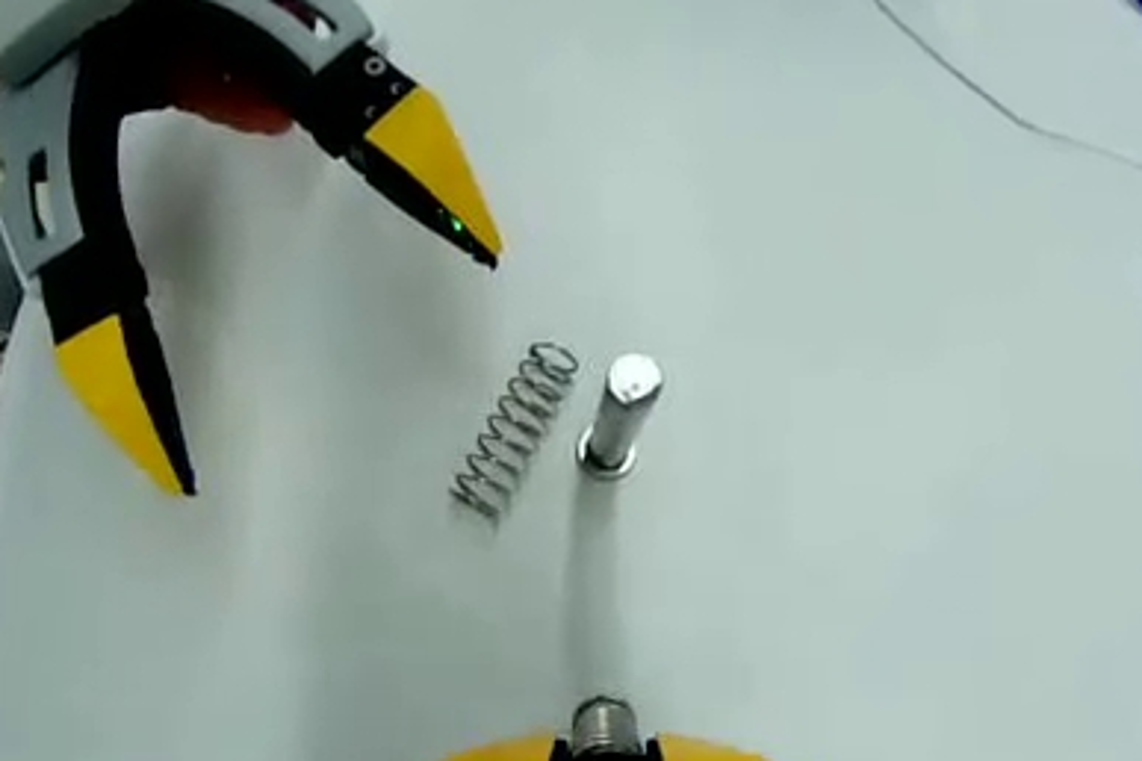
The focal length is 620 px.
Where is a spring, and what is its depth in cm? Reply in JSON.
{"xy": [532, 396], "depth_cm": 18.5}
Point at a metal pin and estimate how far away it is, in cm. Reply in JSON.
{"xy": [632, 387], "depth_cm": 12.7}
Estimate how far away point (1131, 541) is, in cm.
19.7
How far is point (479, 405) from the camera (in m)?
0.182
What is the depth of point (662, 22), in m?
0.242
